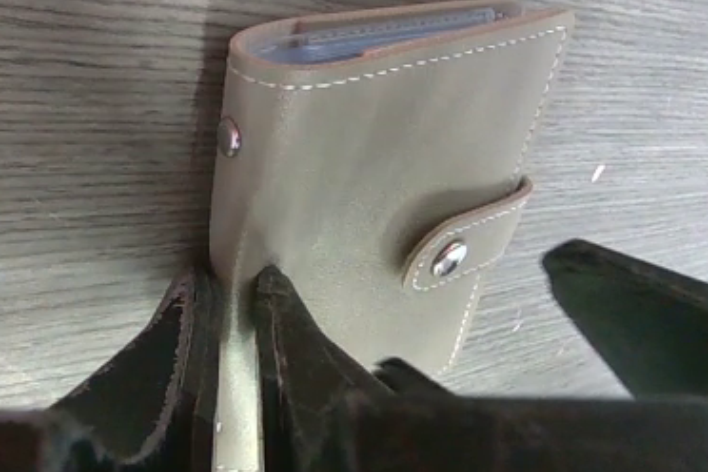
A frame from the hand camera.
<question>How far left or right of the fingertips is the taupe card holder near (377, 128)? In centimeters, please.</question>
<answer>right by 2.6 centimeters</answer>
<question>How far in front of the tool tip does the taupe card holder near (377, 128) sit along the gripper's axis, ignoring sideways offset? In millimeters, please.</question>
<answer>13 millimeters</answer>
